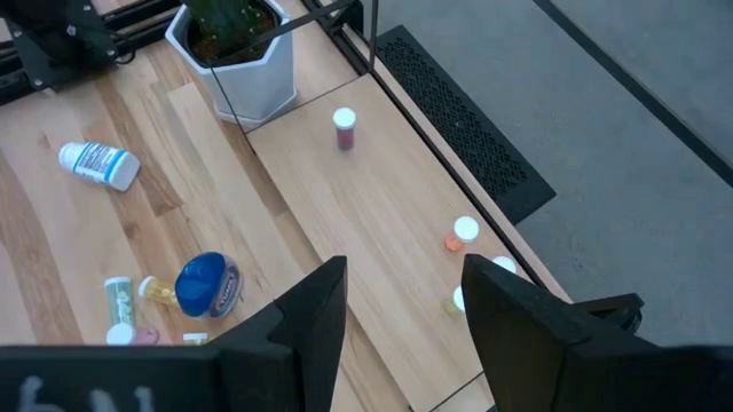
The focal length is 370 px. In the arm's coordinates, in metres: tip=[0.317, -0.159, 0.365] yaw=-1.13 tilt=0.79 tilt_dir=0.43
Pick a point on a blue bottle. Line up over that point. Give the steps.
Blue bottle: pixel (210, 279)
Spot straight below the gripper: (375, 350)
Error right in the picture: about -0.174 m
Error up in the picture: about 0.065 m
Picture right, in the arm's axes = (cos(yaw), sin(yaw)) = (cos(-1.13), sin(-1.13)) = (0.427, -0.904)
Picture up, in the arm's axes = (-sin(yaw), cos(yaw)) = (0.904, 0.427)
Move = error right * picture right + error up * picture up = -0.174 * (0.427, -0.904) + 0.065 * (0.904, 0.427) = (-0.016, 0.185) m
Goal = tip + move = (0.317, -0.159) + (-0.016, 0.185) = (0.301, 0.026) m
Length of the move = sqrt((-0.016)^2 + 0.185^2) = 0.186 m
Lined up already (within 0.02 m)? 0.186 >= 0.02, so no
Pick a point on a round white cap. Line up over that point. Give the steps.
Round white cap: pixel (466, 224)
Spot straight below the gripper: (375, 350)
Error right in the picture: about 0.095 m
Error up in the picture: about 0.120 m
Picture right, in the arm's axes = (cos(yaw), sin(yaw)) = (cos(-1.13), sin(-1.13)) = (0.427, -0.904)
Picture up, in the arm's axes = (-sin(yaw), cos(yaw)) = (0.904, 0.427)
Move = error right * picture right + error up * picture up = 0.095 * (0.427, -0.904) + 0.120 * (0.904, 0.427) = (0.149, -0.035) m
Goal = tip + move = (0.317, -0.159) + (0.149, -0.035) = (0.466, -0.194) m
Length of the move = sqrt(0.149^2 + (-0.035)^2) = 0.153 m
Lined up already (within 0.02 m)? 0.153 >= 0.02, so no
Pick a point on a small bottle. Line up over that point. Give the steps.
Small bottle: pixel (345, 116)
Spot straight below the gripper: (375, 350)
Error right in the picture: about -0.037 m
Error up in the picture: about 0.253 m
Picture right, in the arm's axes = (cos(yaw), sin(yaw)) = (cos(-1.13), sin(-1.13)) = (0.427, -0.904)
Picture up, in the arm's axes = (-sin(yaw), cos(yaw)) = (0.904, 0.427)
Move = error right * picture right + error up * picture up = -0.037 * (0.427, -0.904) + 0.253 * (0.904, 0.427) = (0.213, 0.141) m
Goal = tip + move = (0.317, -0.159) + (0.213, 0.141) = (0.530, -0.018) m
Length of the move = sqrt(0.213^2 + 0.141^2) = 0.255 m
Lined up already (within 0.02 m)? 0.255 >= 0.02, so no
